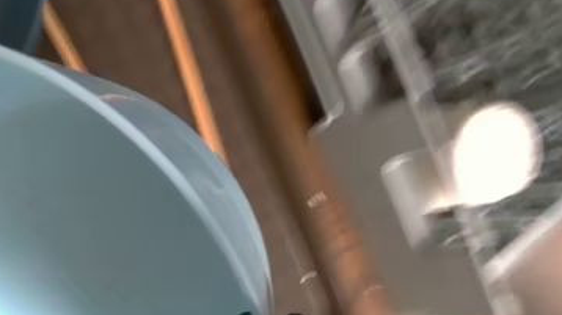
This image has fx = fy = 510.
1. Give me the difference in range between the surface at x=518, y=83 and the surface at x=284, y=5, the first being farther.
5.4 inches.
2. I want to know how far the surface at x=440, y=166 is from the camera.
11.4 inches.
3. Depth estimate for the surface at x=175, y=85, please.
12.2 inches.
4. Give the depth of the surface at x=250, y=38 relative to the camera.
13.4 inches.
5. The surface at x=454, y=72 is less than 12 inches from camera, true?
Nope.
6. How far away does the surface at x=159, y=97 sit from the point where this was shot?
12.0 inches.
